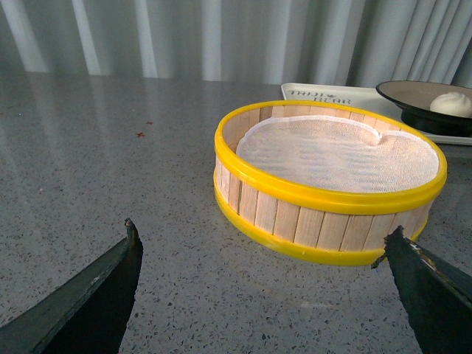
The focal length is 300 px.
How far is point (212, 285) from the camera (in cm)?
21.2
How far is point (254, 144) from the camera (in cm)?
34.0
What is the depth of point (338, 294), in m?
0.210
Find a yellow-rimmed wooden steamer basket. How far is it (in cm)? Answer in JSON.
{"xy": [307, 223], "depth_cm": 21.8}
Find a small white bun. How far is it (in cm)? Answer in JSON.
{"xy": [453, 103], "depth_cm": 45.8}
